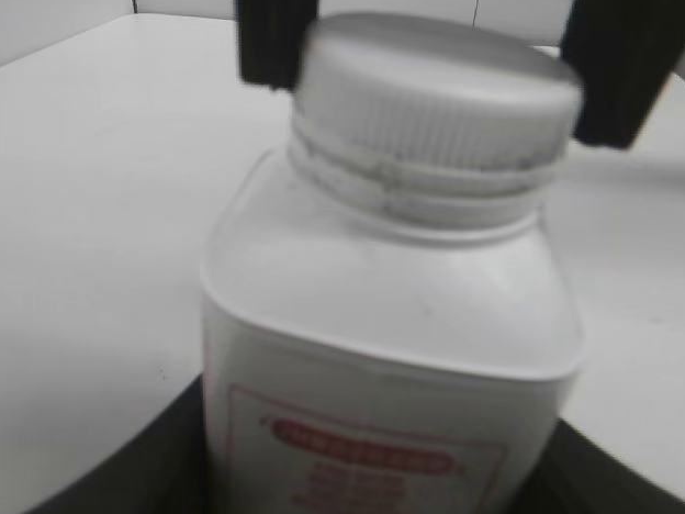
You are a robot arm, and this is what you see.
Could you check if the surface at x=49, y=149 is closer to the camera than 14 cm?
No.
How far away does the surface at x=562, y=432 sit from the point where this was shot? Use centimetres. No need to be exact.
9 cm from the camera.
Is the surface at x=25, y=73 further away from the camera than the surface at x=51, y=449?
Yes.
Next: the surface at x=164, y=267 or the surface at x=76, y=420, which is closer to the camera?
It's the surface at x=76, y=420.
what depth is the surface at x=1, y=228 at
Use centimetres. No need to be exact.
Around 26 cm.
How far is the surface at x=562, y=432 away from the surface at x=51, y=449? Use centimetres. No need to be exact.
Best guess: 15 cm.
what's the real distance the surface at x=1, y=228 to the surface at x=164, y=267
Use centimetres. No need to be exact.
~9 cm
